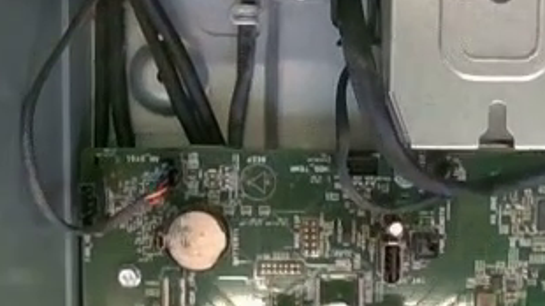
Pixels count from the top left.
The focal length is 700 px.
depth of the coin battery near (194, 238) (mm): 236
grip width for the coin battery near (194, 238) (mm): 21
